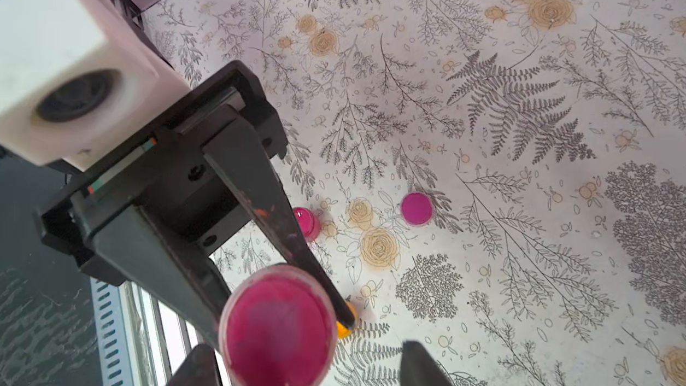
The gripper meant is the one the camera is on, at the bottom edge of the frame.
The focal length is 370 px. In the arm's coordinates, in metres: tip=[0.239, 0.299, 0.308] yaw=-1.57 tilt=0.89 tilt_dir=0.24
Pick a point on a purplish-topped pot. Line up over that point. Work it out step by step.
Purplish-topped pot: at (416, 208)
Where the gripper would land: (306, 367)
Error right in the image ≈ 0.037 m
Error up in the image ≈ 0.111 m
Image right, in the arm's axes = (cos(yaw), sin(yaw)) = (cos(-1.57), sin(-1.57)) = (0.001, -1.000)
Image up, in the arm's axes = (-sin(yaw), cos(yaw)) = (1.000, 0.001)
Move = error right · image right + error up · image up = 0.037 · (0.001, -1.000) + 0.111 · (1.000, 0.001) = (0.111, -0.037) m
New position = tip + move = (0.239, 0.299) + (0.111, -0.037) = (0.350, 0.262) m
Length of the move = √(0.111² + (-0.037)²) = 0.117 m
Already lined up (within 0.02 m)? 0.117 ≥ 0.02, so no
